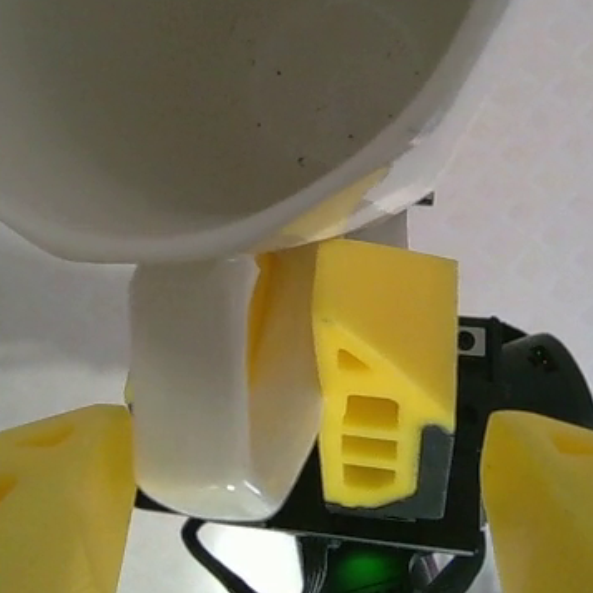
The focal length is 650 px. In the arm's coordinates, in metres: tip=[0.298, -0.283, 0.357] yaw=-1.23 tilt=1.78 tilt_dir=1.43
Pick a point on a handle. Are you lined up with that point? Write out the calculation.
Handle: pixel (211, 374)
Spot straight below the gripper: (281, 447)
Error right in the image ≈ -0.006 m
Error up in the image ≈ -0.018 m (measured in the arm's xy plane; from this camera angle, the point appears above the landing spot)
Image right, in the arm's axes = (cos(yaw), sin(yaw)) = (cos(-1.23), sin(-1.23)) = (0.334, -0.942)
Image up, in the arm's axes = (-sin(yaw), cos(yaw)) = (0.942, 0.334)
Move = error right × image right + error up × image up = -0.006 × (0.334, -0.942) + (-0.018) × (0.942, 0.334) = (-0.019, 0.000) m
New position = tip + move = (0.298, -0.283) + (-0.019, 0.000) = (0.279, -0.283) m
Distance to move = √((-0.019)² + 0.000²) = 0.019 m
Lined up (within 0.02 m)? 0.019 < 0.02, so yes
